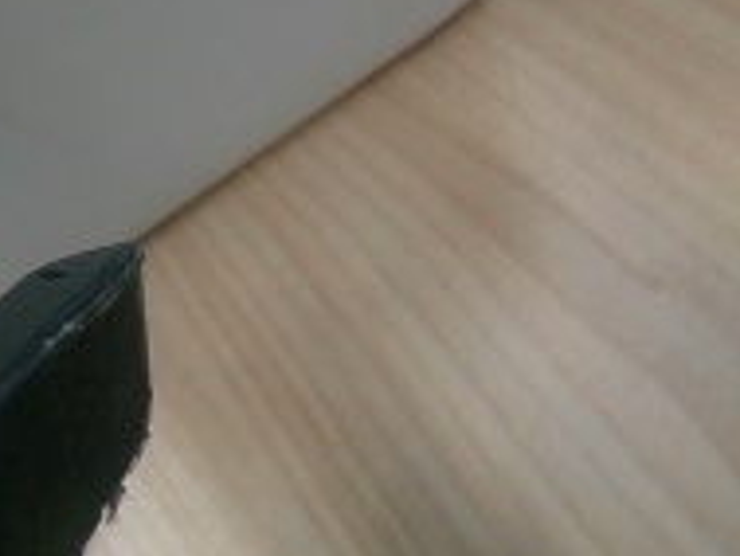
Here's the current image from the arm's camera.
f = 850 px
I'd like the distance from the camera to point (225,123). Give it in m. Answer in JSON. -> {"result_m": 0.189}
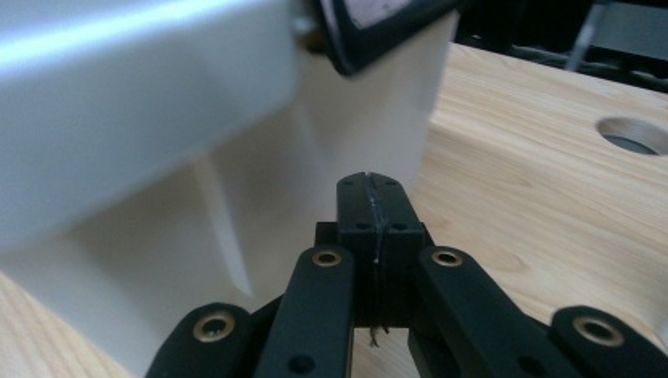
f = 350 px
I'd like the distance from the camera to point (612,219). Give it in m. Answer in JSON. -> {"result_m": 0.194}
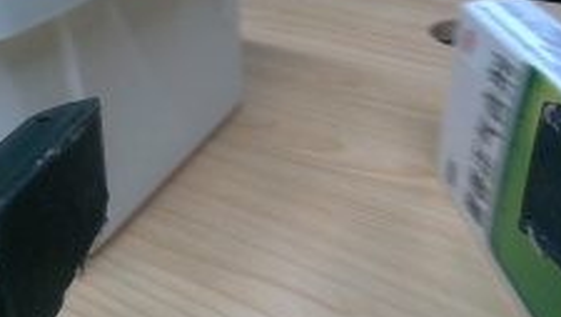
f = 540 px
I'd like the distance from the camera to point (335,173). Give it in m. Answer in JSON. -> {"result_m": 0.279}
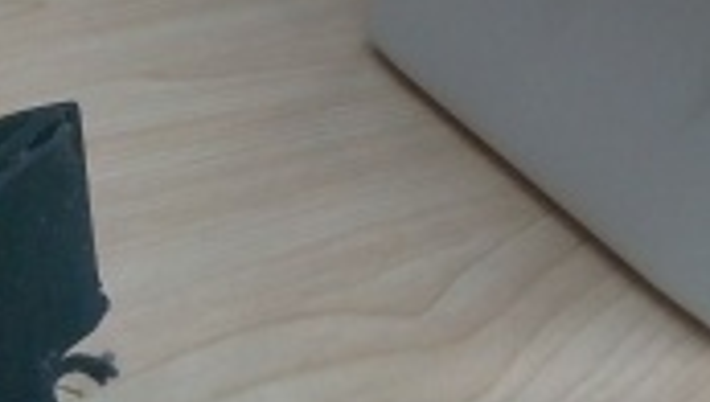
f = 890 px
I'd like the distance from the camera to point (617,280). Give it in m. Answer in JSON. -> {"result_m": 0.223}
